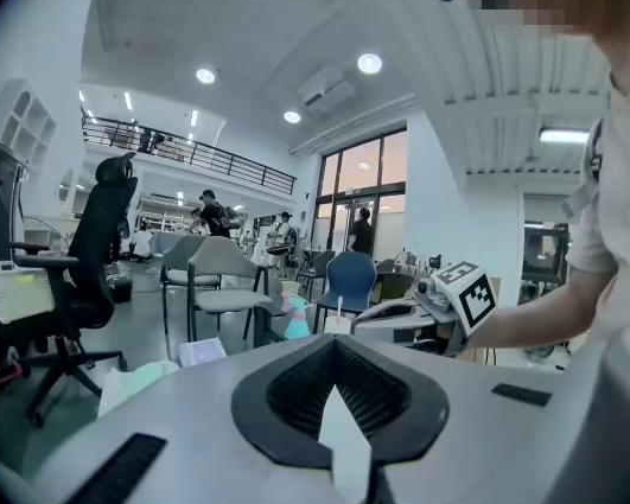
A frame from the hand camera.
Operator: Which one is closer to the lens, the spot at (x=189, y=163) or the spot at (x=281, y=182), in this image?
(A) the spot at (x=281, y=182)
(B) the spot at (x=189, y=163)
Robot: (B)
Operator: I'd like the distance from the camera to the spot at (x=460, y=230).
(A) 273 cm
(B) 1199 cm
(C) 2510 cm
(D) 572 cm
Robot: (A)
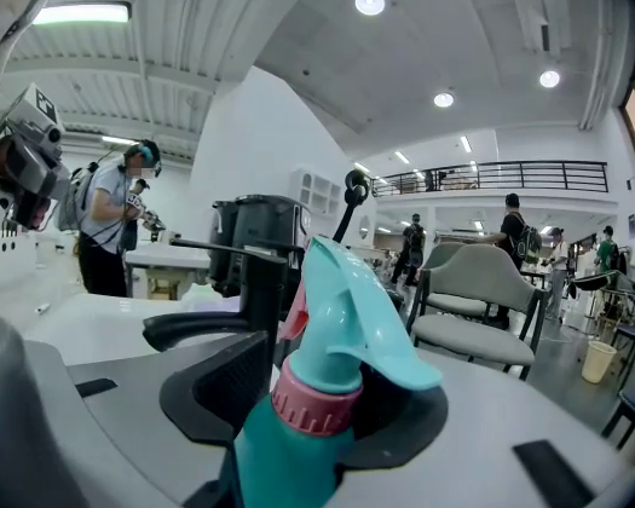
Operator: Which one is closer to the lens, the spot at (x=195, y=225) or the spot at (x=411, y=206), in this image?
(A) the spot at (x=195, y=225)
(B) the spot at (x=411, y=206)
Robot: (A)
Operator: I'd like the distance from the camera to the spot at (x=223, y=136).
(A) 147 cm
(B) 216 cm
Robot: (A)
